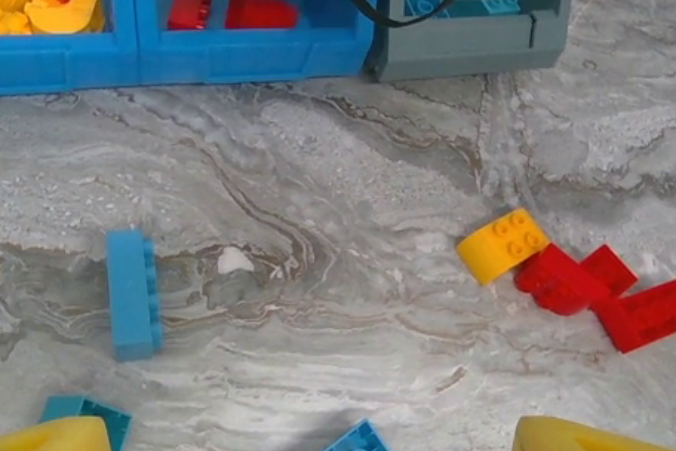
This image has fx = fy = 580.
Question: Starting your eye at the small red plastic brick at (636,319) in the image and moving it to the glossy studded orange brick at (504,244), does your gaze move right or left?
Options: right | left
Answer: left

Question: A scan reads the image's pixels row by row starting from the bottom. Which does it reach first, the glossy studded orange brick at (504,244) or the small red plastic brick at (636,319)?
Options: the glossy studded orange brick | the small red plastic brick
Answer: the small red plastic brick

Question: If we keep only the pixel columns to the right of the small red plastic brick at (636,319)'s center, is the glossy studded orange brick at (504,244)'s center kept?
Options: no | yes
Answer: no

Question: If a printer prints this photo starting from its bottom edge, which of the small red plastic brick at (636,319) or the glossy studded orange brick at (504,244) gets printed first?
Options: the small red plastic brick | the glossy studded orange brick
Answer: the small red plastic brick

